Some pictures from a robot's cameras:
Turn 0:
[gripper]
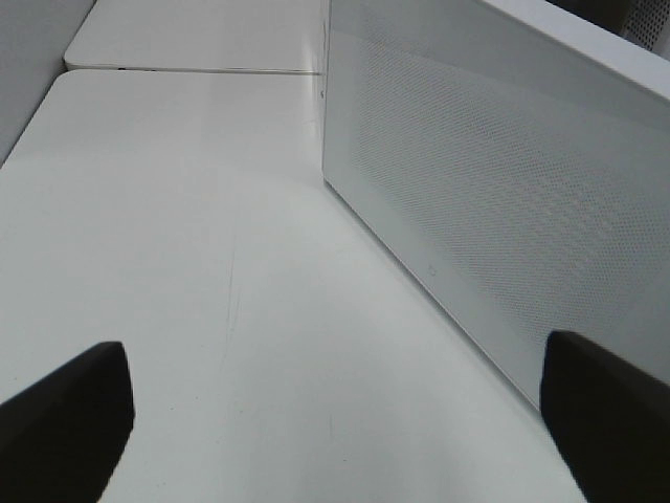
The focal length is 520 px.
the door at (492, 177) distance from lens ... 291 mm
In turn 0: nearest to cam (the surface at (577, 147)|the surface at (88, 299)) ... the surface at (577, 147)
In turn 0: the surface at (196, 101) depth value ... 589 mm
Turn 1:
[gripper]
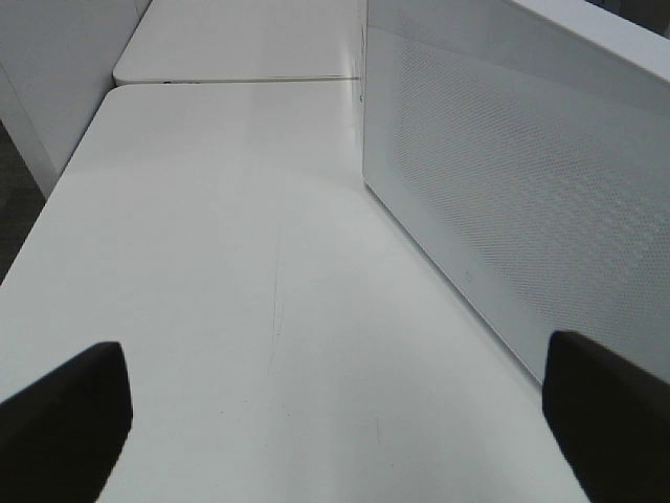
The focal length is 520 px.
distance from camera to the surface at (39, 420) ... 86 mm
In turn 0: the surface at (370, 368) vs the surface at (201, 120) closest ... the surface at (370, 368)
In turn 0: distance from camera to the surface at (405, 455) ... 320 mm
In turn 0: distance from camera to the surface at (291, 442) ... 324 mm
